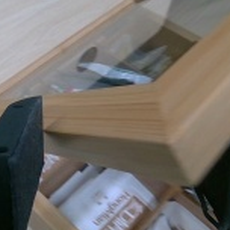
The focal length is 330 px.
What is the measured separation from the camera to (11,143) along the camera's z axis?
3.02 inches

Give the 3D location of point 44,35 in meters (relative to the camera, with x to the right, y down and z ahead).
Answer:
(-0.094, -0.106, 0.429)

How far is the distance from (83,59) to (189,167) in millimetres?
228

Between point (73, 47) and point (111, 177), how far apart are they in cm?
12.5

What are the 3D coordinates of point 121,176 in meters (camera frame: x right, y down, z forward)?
(0.005, 0.049, 0.264)

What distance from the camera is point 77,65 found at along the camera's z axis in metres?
0.288

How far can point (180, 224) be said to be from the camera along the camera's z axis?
248mm

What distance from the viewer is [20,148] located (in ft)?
0.250

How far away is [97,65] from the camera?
0.290 metres

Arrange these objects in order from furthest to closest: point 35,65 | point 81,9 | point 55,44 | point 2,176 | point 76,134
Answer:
point 81,9
point 55,44
point 35,65
point 76,134
point 2,176

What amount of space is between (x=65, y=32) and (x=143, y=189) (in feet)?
0.855

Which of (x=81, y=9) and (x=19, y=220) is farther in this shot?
(x=81, y=9)

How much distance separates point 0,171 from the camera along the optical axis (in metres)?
0.071

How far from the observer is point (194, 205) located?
0.231 meters

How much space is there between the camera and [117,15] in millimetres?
340

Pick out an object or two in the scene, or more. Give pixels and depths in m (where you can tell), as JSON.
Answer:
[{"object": "lid", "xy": [215, 77]}, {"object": "tea bags", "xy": [109, 209], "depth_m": 0.245}]

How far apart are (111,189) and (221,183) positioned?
6.85 inches

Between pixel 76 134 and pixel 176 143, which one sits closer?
pixel 176 143
